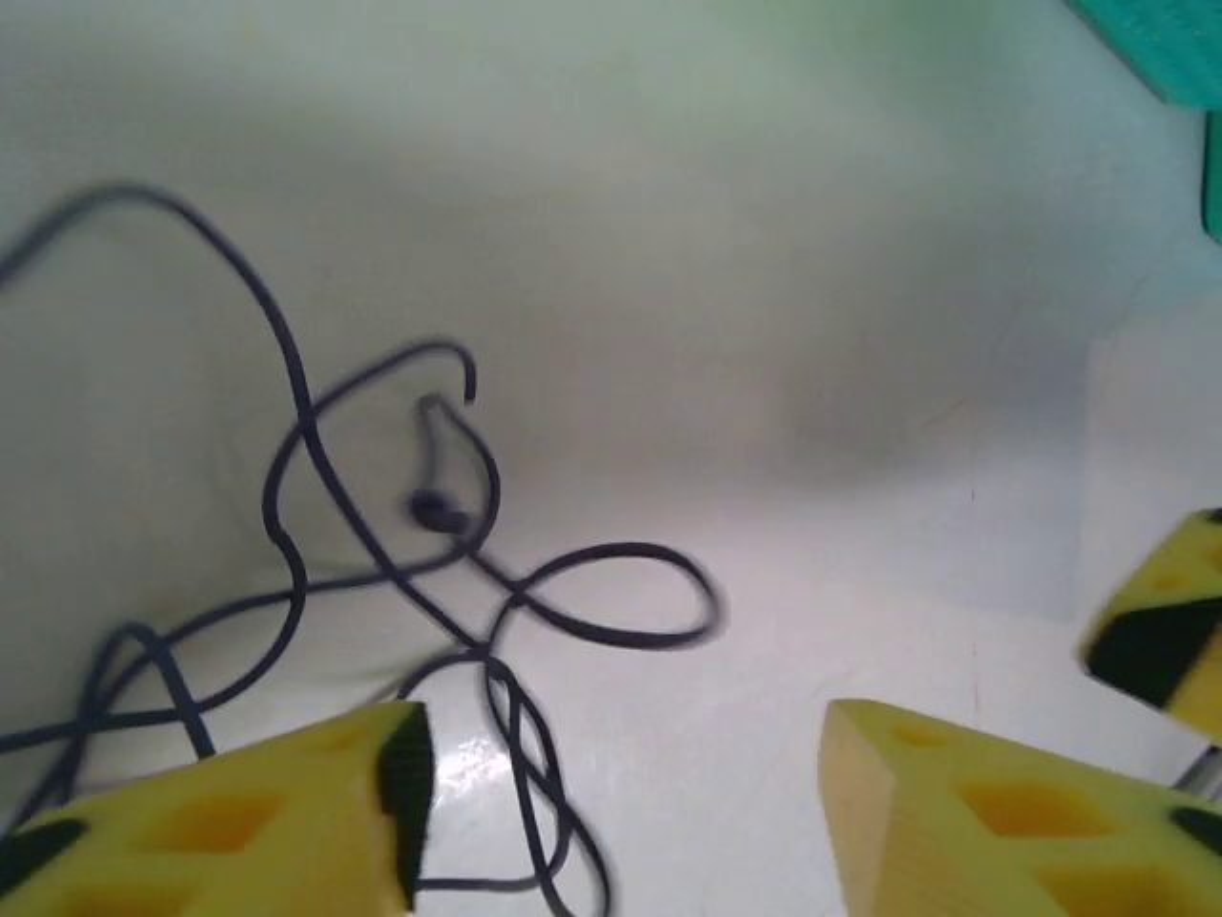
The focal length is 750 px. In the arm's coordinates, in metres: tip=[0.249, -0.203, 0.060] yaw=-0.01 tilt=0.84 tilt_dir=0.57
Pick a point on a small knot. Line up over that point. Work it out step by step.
Small knot: at (434, 511)
Going straight down, the gripper lands at: (439, 658)
Error right in the picture ≈ -0.001 m
Error up in the picture ≈ 0.026 m
Picture right, in the arm's axes = (cos(yaw), sin(yaw)) = (cos(-0.01), sin(-0.01)) = (1.000, -0.010)
Picture up, in the arm's axes = (-sin(yaw), cos(yaw)) = (0.010, 1.000)
Move = error right × picture right + error up × picture up = -0.001 × (1.000, -0.010) + 0.026 × (0.010, 1.000) = (-0.001, 0.026) m
Target = tip + move = (0.249, -0.203) + (-0.001, 0.026) = (0.248, -0.177) m
Distance to move = √((-0.001)² + 0.026²) = 0.026 m
Lined up before moving (within 0.02 m)? 0.026 ≥ 0.02, so no
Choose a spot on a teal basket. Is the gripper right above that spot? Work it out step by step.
Teal basket: at (1169, 39)
Going straight down, the gripper lands at: (439, 658)
Error right in the picture ≈ 0.314 m
Error up in the picture ≈ 0.195 m
Picture right, in the arm's axes = (cos(yaw), sin(yaw)) = (cos(-0.01), sin(-0.01)) = (1.000, -0.010)
Picture up, in the arm's axes = (-sin(yaw), cos(yaw)) = (0.010, 1.000)
Move = error right × picture right + error up × picture up = 0.314 × (1.000, -0.010) + 0.195 × (0.010, 1.000) = (0.316, 0.192) m
Target = tip + move = (0.249, -0.203) + (0.316, 0.192) = (0.565, -0.011) m
Distance to move = √(0.316² + 0.192²) = 0.370 m
Lined up (within 0.02 m)? 0.370 ≥ 0.02, so no
